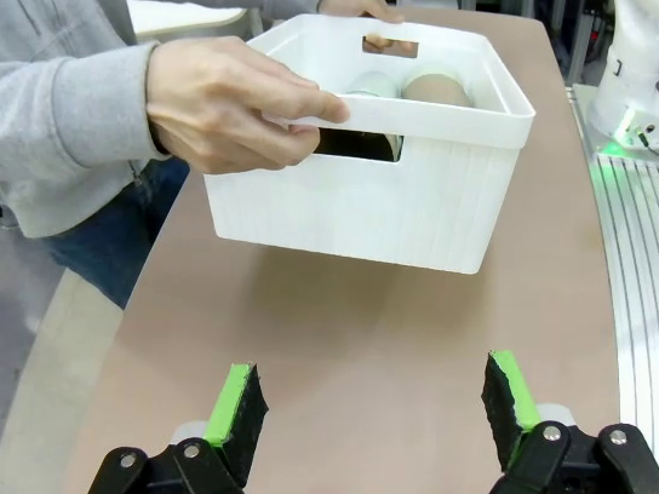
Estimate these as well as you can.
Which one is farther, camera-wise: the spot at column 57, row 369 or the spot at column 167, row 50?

the spot at column 57, row 369

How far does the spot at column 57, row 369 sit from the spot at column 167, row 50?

about 172.9 cm

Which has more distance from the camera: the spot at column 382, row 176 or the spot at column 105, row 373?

the spot at column 105, row 373

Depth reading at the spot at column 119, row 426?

about 43.8 cm

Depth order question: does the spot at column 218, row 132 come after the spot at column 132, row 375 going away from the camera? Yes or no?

no

